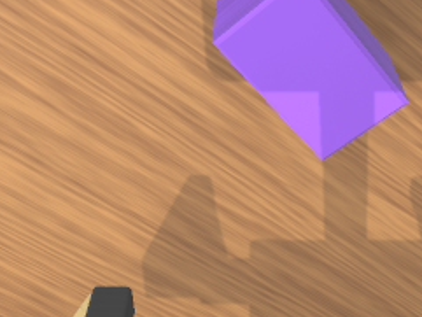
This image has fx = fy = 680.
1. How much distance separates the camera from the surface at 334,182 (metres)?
Somewhere near 0.279m.
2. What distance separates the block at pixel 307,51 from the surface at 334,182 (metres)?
That's roughly 0.088m.
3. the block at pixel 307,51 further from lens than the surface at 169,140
no
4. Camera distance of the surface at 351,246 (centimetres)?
Roughly 29.7cm from the viewpoint.
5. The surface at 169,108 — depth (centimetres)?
Somewhere near 26.4cm.
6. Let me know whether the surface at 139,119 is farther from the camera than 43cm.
no
